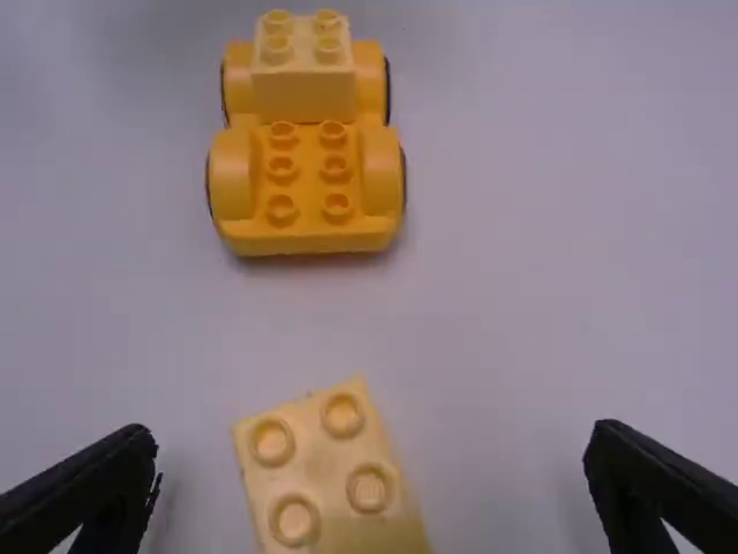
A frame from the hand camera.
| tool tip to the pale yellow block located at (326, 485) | 0.5 in |
